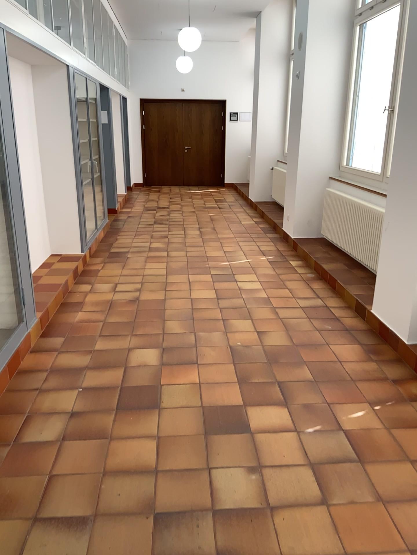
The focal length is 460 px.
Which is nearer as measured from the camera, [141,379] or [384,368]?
[141,379]

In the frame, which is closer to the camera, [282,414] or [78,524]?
[78,524]

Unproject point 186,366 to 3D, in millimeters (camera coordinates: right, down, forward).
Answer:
(-141, 644, 3145)

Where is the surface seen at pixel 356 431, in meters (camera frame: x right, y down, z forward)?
(0.80, 0.87, 2.51)

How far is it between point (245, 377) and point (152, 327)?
1019 mm

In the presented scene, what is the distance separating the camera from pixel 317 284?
475 cm

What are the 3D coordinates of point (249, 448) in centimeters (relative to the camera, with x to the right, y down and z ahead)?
(21, 90, 236)

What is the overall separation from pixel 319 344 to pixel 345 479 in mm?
1395

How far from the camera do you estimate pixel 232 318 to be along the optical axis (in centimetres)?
391

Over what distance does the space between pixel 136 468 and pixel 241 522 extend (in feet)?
1.85

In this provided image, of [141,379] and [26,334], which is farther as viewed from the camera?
[26,334]

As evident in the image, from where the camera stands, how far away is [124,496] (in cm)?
204

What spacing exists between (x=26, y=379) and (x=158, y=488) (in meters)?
1.31

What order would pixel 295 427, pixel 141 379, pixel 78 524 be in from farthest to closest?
pixel 141 379 → pixel 295 427 → pixel 78 524

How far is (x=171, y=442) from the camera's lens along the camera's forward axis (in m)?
2.40

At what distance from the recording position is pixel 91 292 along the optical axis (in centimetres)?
441

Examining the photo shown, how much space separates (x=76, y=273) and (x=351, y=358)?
2.94 metres

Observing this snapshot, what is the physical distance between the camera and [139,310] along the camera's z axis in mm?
4059

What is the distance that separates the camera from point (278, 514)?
1.97 m

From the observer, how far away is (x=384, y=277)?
365 centimetres

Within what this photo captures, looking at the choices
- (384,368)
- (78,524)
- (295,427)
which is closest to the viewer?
(78,524)

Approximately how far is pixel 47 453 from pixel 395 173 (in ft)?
9.54

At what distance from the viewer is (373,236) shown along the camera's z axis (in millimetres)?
4348
